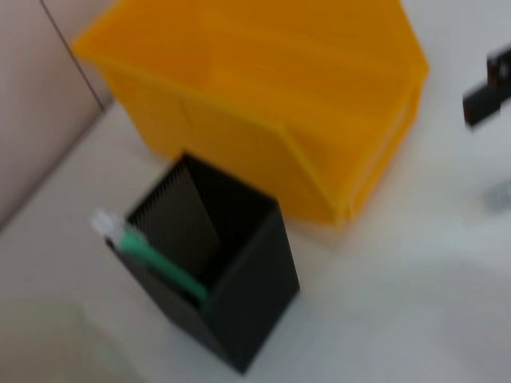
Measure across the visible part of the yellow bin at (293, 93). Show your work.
True size ≈ 22.7 cm
Edges: (128, 112), (416, 112)
Apparent size = 416 - 128 = 288 px
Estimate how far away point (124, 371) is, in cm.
29.1
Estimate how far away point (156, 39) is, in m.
0.412
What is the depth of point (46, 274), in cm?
39.8
